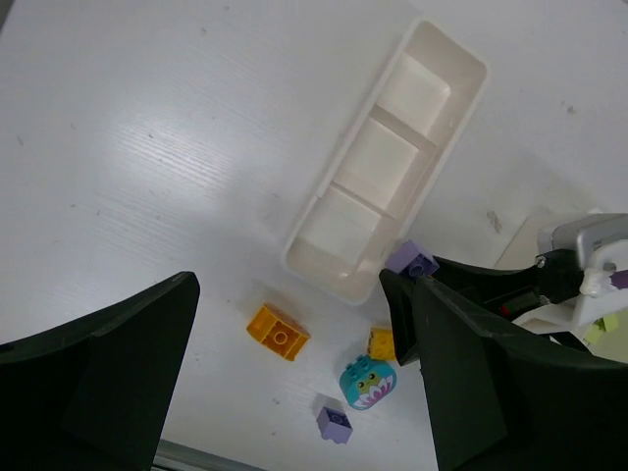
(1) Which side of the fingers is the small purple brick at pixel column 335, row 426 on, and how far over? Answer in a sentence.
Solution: The lateral shift required before the jaws line up with the small purple brick at pixel column 335, row 426 is 2.9 cm right.
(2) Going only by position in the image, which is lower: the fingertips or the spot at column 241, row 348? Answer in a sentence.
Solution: The spot at column 241, row 348 is lower in the image.
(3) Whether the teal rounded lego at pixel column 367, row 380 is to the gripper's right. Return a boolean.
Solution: true
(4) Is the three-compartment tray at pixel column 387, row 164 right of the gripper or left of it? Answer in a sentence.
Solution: Aligning the TCP with the three-compartment tray at pixel column 387, row 164 requires a shift to the right.
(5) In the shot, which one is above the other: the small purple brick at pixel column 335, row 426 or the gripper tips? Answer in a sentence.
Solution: The gripper tips appear above the small purple brick at pixel column 335, row 426 in the shot.
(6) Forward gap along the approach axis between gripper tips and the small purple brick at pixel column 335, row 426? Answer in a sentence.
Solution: The approach depth from the fingertips to the small purple brick at pixel column 335, row 426 is about 2.8 cm.
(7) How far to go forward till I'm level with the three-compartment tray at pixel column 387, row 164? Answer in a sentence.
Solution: The approach-axis offset between the TCP and the three-compartment tray at pixel column 387, row 164 is 25.2 cm.
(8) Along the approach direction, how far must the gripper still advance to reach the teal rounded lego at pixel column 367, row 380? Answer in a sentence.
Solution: Along the tool axis, the teal rounded lego at pixel column 367, row 380 sits beyond the tool tip by 6.8 cm.
